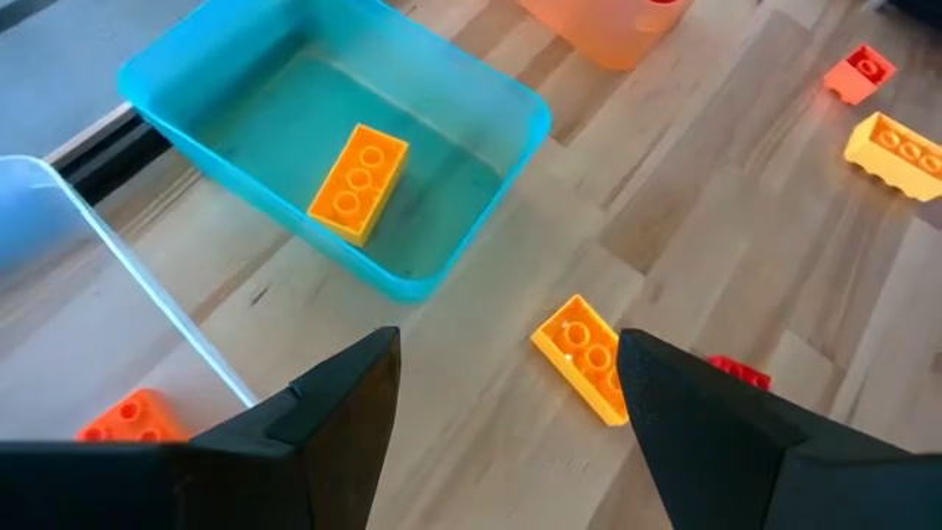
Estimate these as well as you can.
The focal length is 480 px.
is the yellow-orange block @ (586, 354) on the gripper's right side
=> Yes.
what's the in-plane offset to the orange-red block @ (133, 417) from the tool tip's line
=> Left by 0.162 meters, down by 0.078 meters.
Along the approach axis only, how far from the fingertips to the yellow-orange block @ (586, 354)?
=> 0.126 meters.
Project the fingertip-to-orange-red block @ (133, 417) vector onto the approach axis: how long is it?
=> 0.077 meters.
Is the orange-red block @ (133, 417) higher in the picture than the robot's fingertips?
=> No.
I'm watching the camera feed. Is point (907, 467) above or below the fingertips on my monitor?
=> Below.
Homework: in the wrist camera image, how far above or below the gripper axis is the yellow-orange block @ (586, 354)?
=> Down by 0.073 meters.
